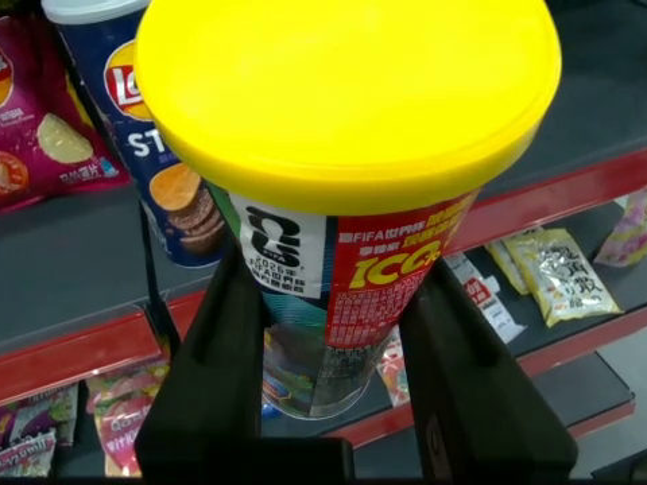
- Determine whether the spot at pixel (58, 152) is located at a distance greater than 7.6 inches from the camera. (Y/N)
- Y
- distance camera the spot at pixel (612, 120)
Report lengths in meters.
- 0.439 meters
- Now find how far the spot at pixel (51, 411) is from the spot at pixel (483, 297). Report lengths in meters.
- 0.734 meters
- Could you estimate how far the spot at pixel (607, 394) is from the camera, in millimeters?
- 986 millimeters
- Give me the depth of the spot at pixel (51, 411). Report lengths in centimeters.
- 67.0 centimeters
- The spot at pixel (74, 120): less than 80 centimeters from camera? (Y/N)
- Y
